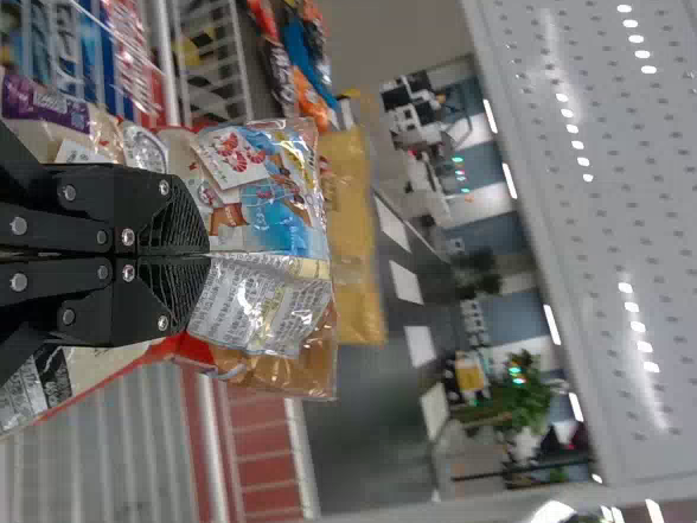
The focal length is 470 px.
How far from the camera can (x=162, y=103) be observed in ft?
1.795

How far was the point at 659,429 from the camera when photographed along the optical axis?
1.123 feet

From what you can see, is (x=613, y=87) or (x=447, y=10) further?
(x=447, y=10)

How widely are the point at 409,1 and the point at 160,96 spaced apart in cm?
177.5

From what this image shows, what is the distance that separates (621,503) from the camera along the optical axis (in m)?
0.343

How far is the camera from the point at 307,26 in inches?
63.82

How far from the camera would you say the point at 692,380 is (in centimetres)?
34.1

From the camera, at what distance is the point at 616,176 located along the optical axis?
379mm

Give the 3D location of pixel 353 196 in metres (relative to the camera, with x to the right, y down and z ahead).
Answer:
(0.005, -0.054, 0.383)

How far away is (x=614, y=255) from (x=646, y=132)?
0.109m

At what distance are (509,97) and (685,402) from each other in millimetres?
287

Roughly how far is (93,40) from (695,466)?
0.661 m

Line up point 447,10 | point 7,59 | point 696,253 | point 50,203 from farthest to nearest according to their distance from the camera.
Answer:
point 447,10 → point 7,59 → point 696,253 → point 50,203

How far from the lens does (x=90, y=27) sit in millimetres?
486

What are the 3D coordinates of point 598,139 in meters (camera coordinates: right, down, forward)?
(0.214, -0.105, 0.388)

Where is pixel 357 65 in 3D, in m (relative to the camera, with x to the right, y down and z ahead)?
(0.045, -0.976, 2.299)

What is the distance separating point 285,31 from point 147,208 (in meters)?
1.698

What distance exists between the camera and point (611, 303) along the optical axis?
1.200ft

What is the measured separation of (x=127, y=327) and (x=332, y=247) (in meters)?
0.250

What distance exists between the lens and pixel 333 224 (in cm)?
37.5

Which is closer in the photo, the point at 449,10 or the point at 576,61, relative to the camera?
the point at 576,61

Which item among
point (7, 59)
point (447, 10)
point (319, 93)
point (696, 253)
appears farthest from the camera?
point (447, 10)

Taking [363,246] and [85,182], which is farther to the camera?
[363,246]
